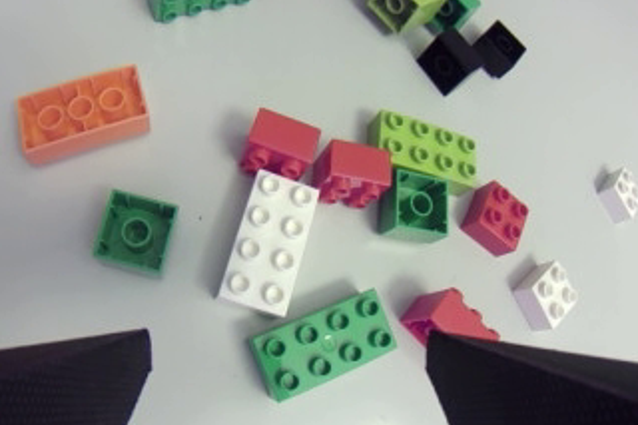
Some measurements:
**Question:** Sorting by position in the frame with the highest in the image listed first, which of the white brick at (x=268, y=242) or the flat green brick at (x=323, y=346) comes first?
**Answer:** the white brick

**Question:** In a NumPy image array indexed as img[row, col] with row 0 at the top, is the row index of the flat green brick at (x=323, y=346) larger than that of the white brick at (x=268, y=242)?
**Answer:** yes

